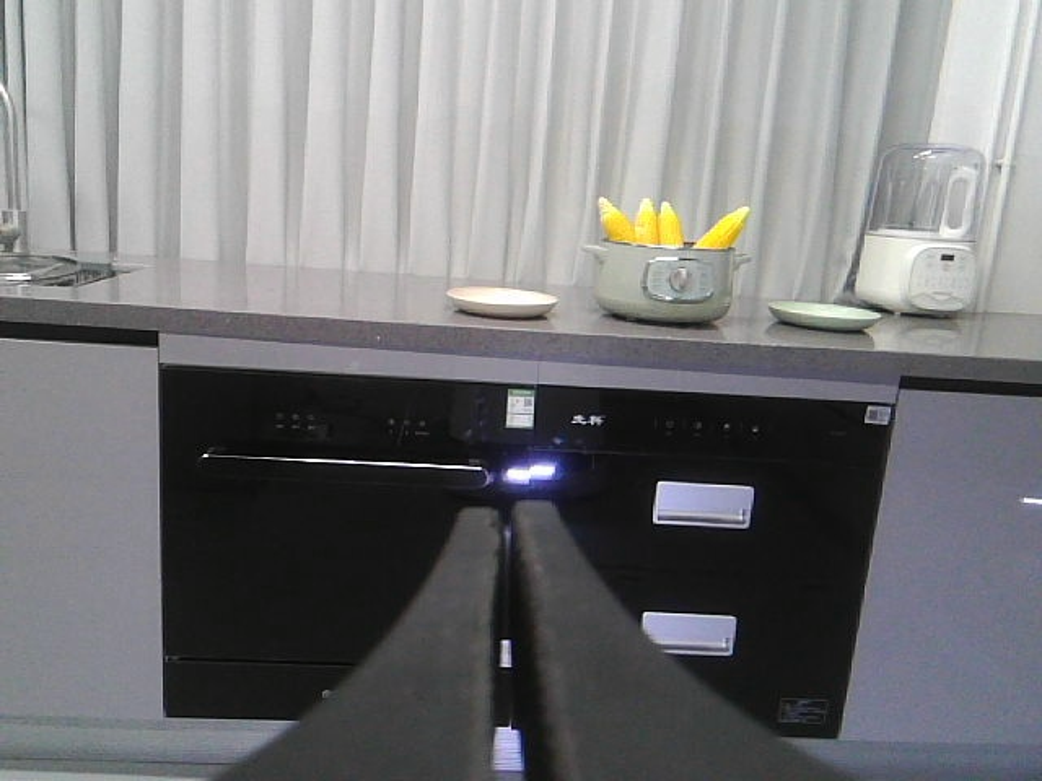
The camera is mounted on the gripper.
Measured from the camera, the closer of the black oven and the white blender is the black oven.
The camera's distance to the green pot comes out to 132 cm.
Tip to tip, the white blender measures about 35 cm.
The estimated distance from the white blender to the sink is 173 cm.
